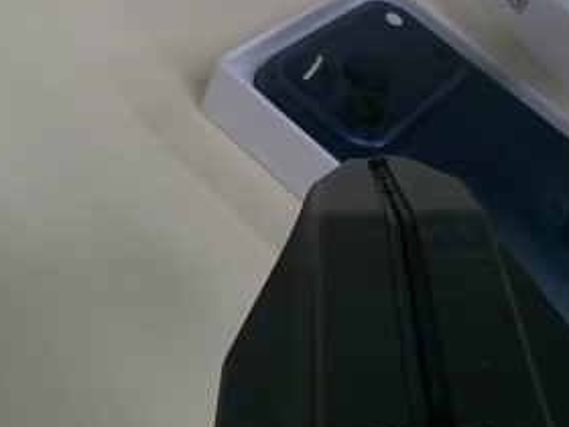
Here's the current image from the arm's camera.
For the spot at pixel 454,251 and the spot at pixel 51,84, whose distance to the camera is larger?
Options: the spot at pixel 454,251 | the spot at pixel 51,84
the spot at pixel 51,84
Of the two, the spot at pixel 135,259 and the spot at pixel 202,51, which one is farther back?
Options: the spot at pixel 135,259 | the spot at pixel 202,51
the spot at pixel 202,51
Camera distance of the spot at pixel 301,59?
Options: 0.24 m | 0.13 m | 0.43 m | 0.78 m
0.24 m
Tell me the distance from the viewpoint to the spot at pixel 179,139.
Options: 0.22 m | 0.13 m | 0.63 m | 0.37 m
0.22 m
Estimate the real-world distance between the spot at pixel 179,139 and the spot at pixel 202,51.
Options: 0.10 m | 0.04 m | 0.16 m | 0.06 m
0.04 m
What depth does the camera see the spot at pixel 352,104 at?
Options: 0.15 m | 0.23 m
0.23 m
Length of the straight line joining the spot at pixel 454,251 and the spot at pixel 51,84?
Options: 0.17 m | 0.09 m
0.17 m
